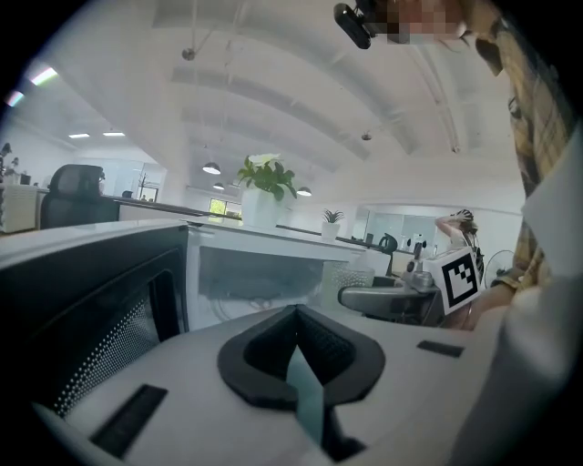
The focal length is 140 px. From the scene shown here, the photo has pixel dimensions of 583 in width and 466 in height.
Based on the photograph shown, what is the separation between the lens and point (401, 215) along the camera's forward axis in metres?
3.626

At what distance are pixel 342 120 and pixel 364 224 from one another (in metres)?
3.011

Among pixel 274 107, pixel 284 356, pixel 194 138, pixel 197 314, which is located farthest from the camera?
pixel 194 138

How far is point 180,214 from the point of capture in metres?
0.518

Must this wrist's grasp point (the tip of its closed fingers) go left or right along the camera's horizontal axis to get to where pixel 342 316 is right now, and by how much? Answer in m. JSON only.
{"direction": "right", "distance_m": 0.026}

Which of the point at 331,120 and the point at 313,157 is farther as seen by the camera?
the point at 313,157

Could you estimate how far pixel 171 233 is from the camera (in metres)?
0.102

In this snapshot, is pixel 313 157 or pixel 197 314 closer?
pixel 197 314

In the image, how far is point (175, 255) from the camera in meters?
0.113

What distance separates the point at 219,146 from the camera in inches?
140.66

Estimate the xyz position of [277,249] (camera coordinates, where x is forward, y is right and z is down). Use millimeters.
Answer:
(211, -24, 24)

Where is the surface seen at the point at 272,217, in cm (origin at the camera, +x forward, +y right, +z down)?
(25.9, -3.9, -3.3)

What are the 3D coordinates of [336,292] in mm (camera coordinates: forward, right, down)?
(166, 56, 76)

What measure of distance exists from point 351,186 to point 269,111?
3.000m

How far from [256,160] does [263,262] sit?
13.88 inches

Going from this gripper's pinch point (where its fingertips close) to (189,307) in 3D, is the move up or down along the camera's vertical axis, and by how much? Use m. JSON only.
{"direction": "down", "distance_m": 0.050}

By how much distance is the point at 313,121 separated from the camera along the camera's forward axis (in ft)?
8.470

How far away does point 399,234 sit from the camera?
144.69 inches

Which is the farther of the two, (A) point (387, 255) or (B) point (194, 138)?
(B) point (194, 138)

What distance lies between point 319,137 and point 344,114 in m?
0.982

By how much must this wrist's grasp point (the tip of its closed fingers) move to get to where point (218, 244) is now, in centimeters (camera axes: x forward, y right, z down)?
(6.2, -10.9, -3.9)

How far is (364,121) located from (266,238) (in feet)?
11.305

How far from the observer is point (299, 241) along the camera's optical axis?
0.224 metres

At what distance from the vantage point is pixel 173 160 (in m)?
3.030

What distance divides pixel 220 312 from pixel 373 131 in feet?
12.299

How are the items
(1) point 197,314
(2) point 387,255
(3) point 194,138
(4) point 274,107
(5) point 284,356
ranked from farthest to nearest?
(3) point 194,138 → (4) point 274,107 → (2) point 387,255 → (1) point 197,314 → (5) point 284,356

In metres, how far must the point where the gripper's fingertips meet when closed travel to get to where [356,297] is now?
0.077
